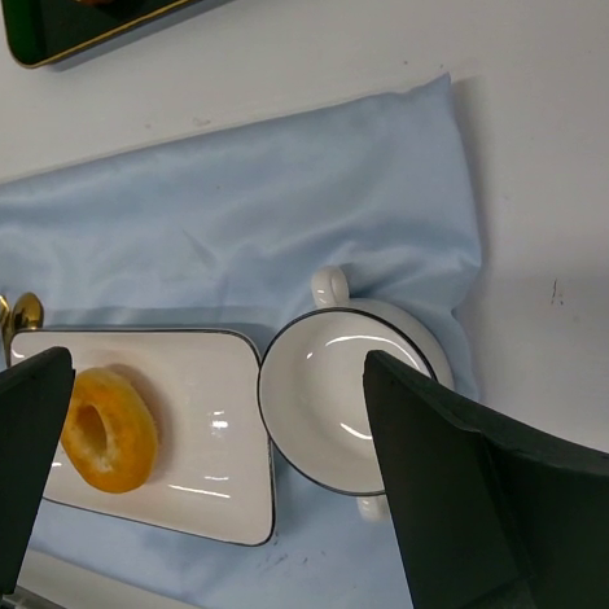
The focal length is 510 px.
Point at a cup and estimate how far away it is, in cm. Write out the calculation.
Position in the image: (311, 395)
Edges: (302, 472), (404, 311)
Size in pixels = √((404 - 302)² + (472 - 311)²) = 191 px
Physical size ≈ 11.1 cm
Distance from the camera = focal length × physical size / size in pixels = 510 × 11.1 / 191 = 29.6 cm
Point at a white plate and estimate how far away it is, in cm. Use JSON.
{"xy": [207, 489], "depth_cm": 37.2}
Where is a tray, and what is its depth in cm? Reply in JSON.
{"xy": [49, 26], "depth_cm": 41.6}
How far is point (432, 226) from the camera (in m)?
0.280
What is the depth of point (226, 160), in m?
0.344
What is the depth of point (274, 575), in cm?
37.1
